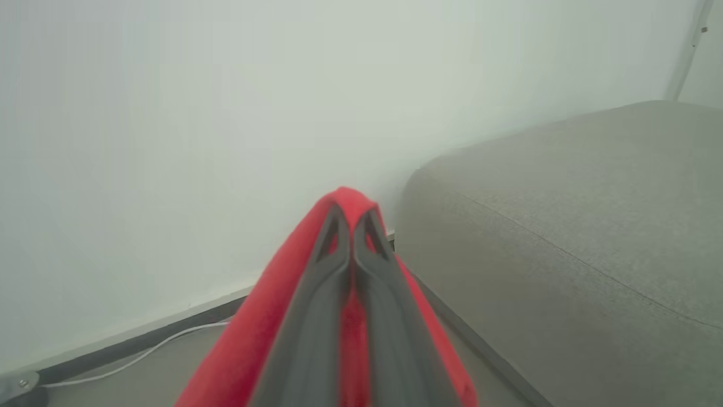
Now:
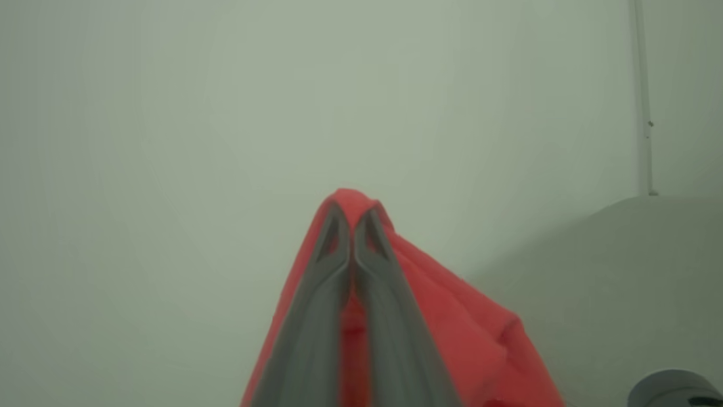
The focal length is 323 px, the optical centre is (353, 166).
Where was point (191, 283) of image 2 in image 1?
[189, 86]
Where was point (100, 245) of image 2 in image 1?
[87, 27]
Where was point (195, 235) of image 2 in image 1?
[190, 33]
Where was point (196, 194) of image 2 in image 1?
out of view
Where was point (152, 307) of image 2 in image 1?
[149, 104]
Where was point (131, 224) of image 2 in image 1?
[119, 7]
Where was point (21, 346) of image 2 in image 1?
[18, 125]
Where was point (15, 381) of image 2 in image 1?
[17, 158]
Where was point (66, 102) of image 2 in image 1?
out of view
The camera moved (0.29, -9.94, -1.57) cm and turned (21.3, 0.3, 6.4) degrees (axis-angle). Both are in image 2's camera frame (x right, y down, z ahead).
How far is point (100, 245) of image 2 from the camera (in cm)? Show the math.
In image 1: (87, 27)
Lens distortion: too large to triangulate
Depth by eye ≈ 46.5 cm
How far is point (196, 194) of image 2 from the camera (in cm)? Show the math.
In image 1: out of view, so can't triangulate
Depth by eye ≈ 52.6 cm
